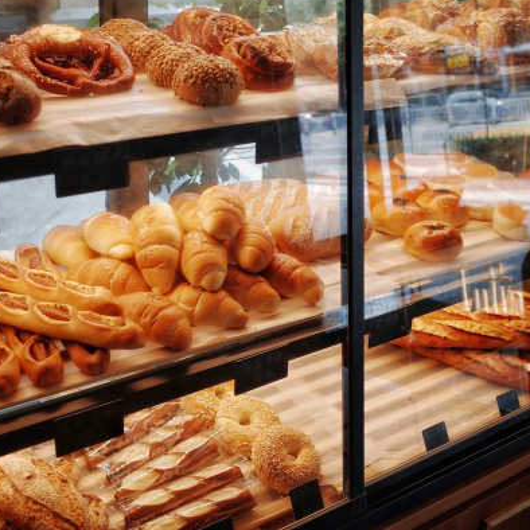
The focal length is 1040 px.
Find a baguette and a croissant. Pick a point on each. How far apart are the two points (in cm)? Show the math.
Baguette: pixel (30, 312), depth: about 135.4 cm
Croissant: pixel (158, 245), depth: about 147.4 cm
Difference across the image: about 18.1 cm
Depth difference = 147.4 - 135.4 = 12.0 cm
Distance = sqrt(difference across the image^2 + depth difference^2) = sqrt(18.1^2 + 12.0^2) = 21.7 cm
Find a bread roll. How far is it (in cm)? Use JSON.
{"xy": [67, 245], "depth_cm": 151.2}
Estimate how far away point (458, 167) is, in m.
2.051
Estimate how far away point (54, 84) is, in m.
1.391
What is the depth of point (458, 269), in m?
1.772
